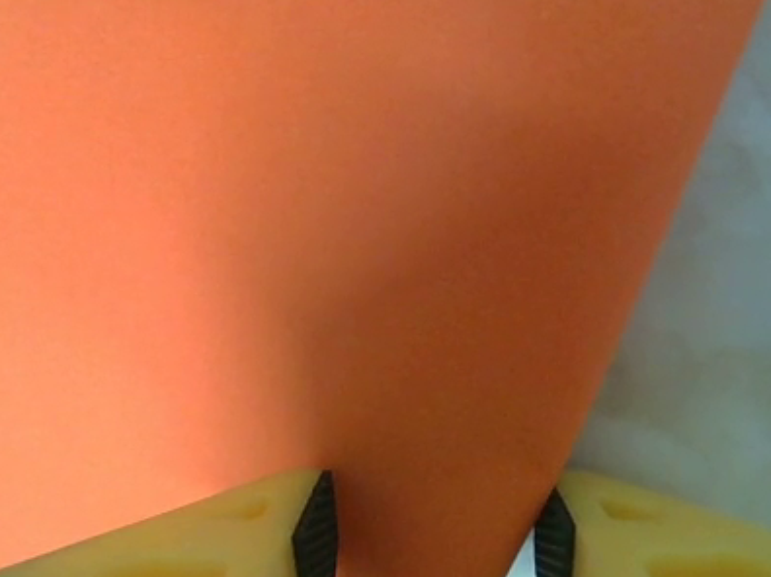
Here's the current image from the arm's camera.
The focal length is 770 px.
Q1. In order to align with the orange sheet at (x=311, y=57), should the arm translate left or right?
A1. left

Q2. how far forward must the claw go to be level with the orange sheet
A2. 1.2 cm

